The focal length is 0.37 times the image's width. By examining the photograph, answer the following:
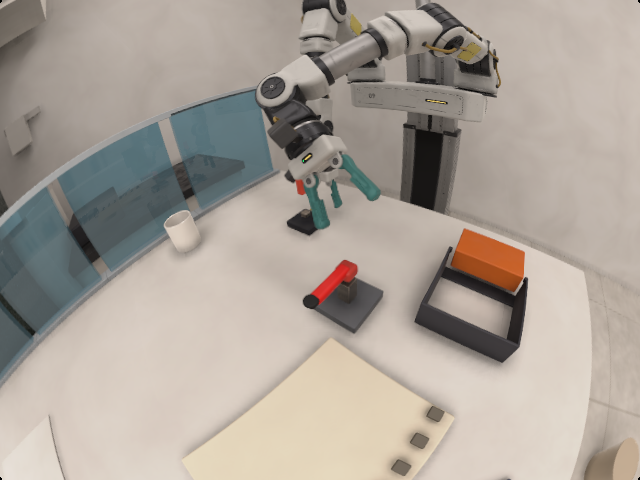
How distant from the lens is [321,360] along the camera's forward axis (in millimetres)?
310

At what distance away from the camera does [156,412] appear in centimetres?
24.8

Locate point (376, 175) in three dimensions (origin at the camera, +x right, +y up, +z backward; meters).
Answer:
(0.546, 0.623, -2.217)

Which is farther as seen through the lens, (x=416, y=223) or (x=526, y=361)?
(x=416, y=223)

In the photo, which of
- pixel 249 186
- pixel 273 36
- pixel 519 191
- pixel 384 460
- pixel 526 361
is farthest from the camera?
pixel 273 36

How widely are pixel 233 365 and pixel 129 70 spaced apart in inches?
64.10

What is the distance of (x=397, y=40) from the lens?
0.809ft

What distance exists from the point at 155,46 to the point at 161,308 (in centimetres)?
155.7

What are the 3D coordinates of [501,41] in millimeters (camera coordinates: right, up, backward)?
(1185, 1296, -847)

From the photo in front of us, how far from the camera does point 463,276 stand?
1.324 feet

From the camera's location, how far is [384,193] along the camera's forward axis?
7.305 feet

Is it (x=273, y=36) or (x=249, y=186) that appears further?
(x=273, y=36)

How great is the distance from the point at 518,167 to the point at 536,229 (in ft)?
1.772

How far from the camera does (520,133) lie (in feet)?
3.735

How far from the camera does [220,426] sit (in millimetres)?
244

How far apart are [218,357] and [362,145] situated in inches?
85.29

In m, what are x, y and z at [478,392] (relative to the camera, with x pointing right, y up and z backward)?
(0.224, -0.216, -0.239)

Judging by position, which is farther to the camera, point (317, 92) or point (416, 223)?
point (416, 223)

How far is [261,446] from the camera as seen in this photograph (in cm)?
21.4

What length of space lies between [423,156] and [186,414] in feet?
3.411

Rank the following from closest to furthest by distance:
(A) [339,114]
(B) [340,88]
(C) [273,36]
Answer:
(C) [273,36]
(B) [340,88]
(A) [339,114]

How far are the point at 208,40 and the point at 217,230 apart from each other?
1496 mm

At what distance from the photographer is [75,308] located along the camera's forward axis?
41.4 cm
